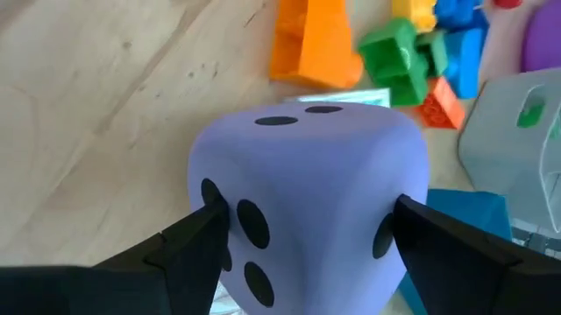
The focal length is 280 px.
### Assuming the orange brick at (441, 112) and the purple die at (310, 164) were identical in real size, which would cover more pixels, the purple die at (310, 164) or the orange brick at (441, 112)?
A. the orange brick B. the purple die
B. the purple die

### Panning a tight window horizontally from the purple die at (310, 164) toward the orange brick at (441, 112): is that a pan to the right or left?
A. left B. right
B. right

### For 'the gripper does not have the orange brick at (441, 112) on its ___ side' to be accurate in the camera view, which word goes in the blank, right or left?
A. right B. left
B. left

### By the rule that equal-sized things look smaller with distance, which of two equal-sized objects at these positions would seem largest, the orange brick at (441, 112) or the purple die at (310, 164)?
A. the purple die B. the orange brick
A. the purple die

